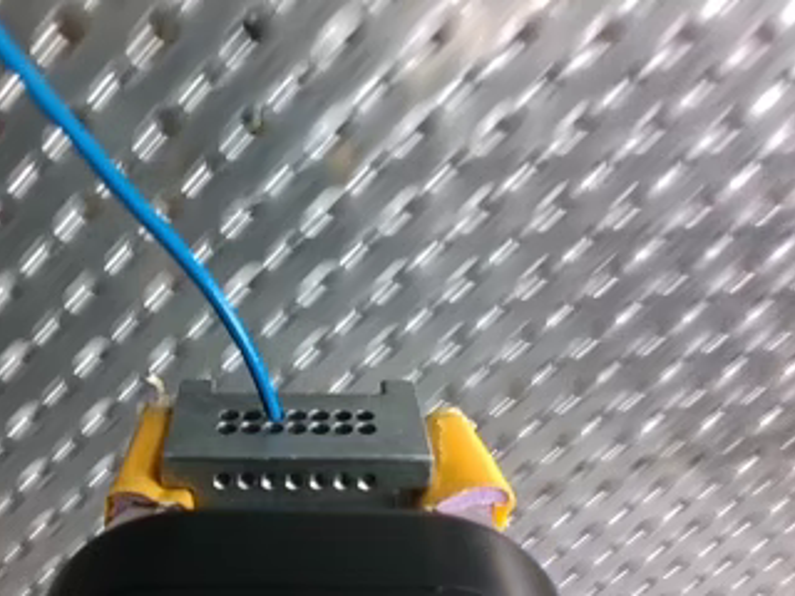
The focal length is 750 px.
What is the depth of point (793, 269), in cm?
21.2
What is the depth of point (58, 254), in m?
0.19
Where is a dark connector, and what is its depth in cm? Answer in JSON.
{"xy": [294, 435], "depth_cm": 11.9}
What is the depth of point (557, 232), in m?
0.20
